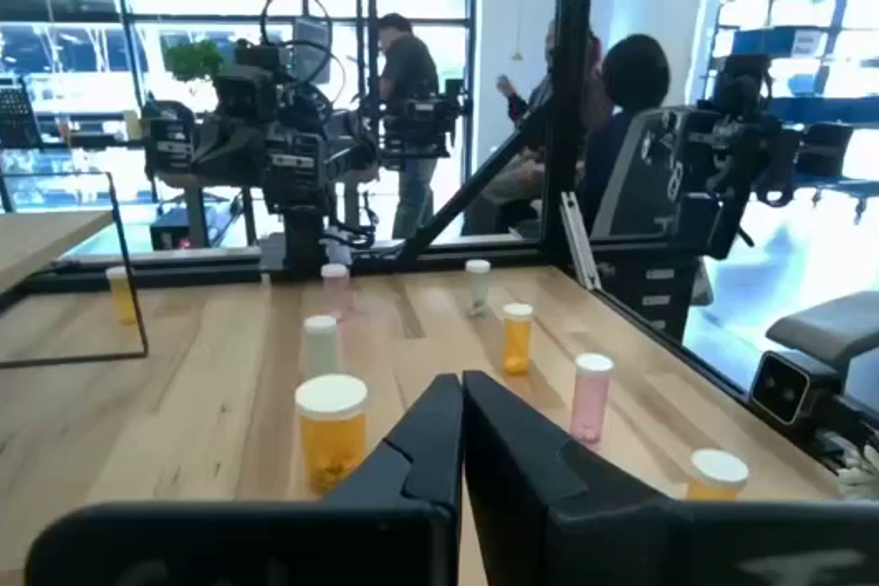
A vertical line sweeps across the photo from right to left. Which does it reach last, the small bottle @ x=518, y=312 or the white cap @ x=330, y=396?
The white cap.
If the white cap @ x=330, y=396 got shoved toward the small bottle @ x=518, y=312, would it move to the right from the camera's view?
Yes.
Suppose the white cap @ x=330, y=396 were placed in the small bottle @ x=518, y=312's spot. Would it appear smaller in the camera image than it does now?
Yes.
To make 'the white cap @ x=330, y=396 is ___ the camera than the small bottle @ x=518, y=312' true, which would you put in the blank, farther from or closer to?
Closer to.
